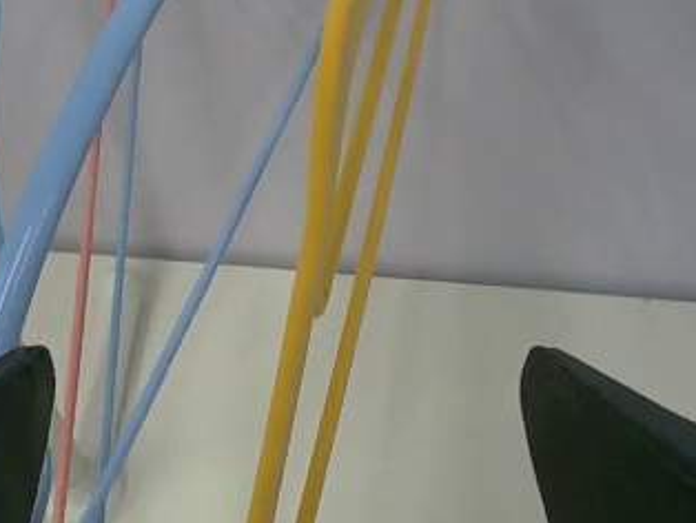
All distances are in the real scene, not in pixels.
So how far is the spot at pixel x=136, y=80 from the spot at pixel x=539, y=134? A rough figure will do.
I get 27 cm.
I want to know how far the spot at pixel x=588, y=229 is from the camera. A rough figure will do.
Maybe 64 cm.
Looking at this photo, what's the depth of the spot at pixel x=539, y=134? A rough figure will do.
It's 57 cm away.
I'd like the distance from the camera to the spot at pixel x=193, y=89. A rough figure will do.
It's roughly 58 cm from the lens.
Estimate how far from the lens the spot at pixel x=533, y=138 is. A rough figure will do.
Approximately 58 cm.
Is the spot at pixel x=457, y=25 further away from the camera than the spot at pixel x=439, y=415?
No.
